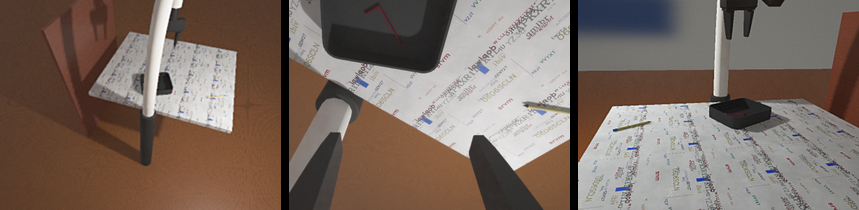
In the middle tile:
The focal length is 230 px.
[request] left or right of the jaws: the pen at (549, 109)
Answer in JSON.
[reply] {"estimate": "right"}
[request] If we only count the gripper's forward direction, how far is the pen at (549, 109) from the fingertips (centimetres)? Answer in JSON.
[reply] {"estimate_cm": 25.7}
